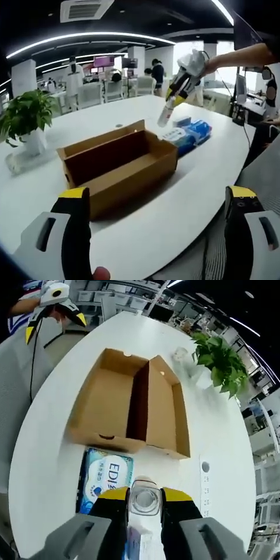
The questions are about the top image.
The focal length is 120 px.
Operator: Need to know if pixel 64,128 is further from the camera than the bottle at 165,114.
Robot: yes
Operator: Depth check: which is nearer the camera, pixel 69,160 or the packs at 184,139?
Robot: The nearer one is pixel 69,160.
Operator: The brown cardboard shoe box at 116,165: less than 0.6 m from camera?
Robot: yes
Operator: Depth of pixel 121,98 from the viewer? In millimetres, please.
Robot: Looks like 2923 mm.
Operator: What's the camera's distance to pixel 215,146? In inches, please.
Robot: I'd estimate 18.0 in.
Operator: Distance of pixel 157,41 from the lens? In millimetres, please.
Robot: 4794 mm.
